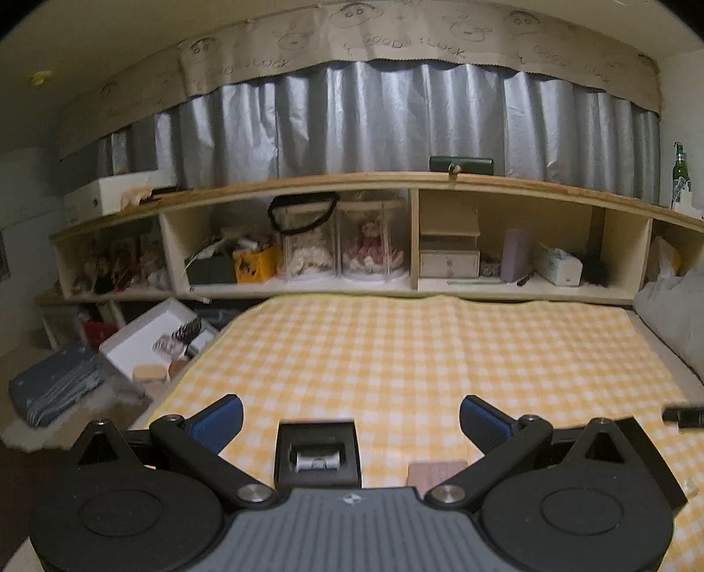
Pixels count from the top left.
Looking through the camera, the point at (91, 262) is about 103 cm away.
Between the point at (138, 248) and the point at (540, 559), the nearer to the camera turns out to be the point at (540, 559).
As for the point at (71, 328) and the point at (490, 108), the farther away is the point at (71, 328).
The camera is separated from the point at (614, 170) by 78 cm.
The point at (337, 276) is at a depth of 90 cm.
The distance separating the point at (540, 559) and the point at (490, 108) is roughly 113 cm.
